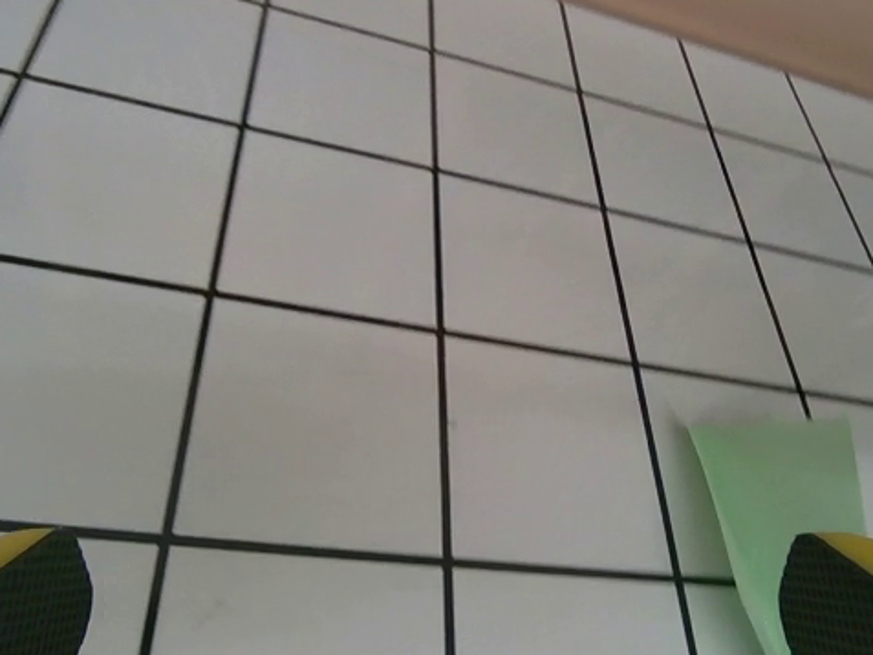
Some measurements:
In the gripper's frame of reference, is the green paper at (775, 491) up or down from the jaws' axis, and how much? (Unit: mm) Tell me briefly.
The gripper should go 154mm down.
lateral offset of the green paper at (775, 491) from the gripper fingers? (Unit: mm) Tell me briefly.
About 160mm right, I think.
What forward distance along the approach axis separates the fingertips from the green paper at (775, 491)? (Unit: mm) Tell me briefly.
Estimated 192mm.
